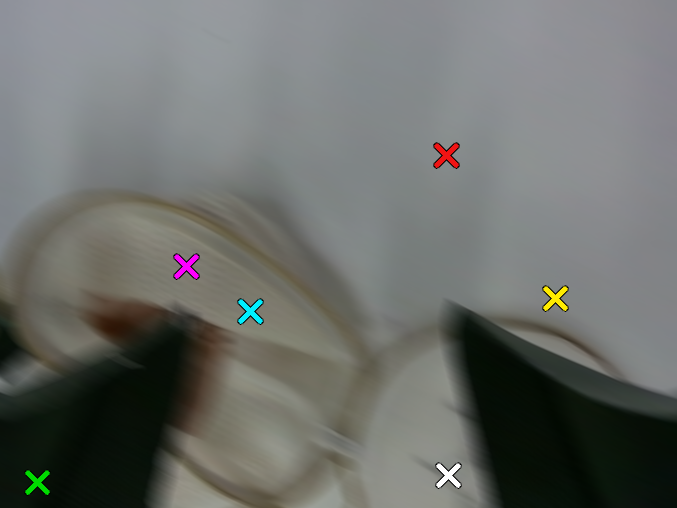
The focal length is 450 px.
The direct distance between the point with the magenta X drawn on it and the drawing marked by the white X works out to 7 in.
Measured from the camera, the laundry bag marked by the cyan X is 8 in away.
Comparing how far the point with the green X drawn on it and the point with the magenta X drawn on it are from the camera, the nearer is the point with the green X drawn on it.
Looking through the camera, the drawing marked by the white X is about 10 in away.
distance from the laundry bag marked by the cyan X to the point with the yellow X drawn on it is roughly 6 in
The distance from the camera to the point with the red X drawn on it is 10 in.
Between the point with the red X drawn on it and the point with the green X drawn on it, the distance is 9 in.
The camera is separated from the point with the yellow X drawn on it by 10 in.
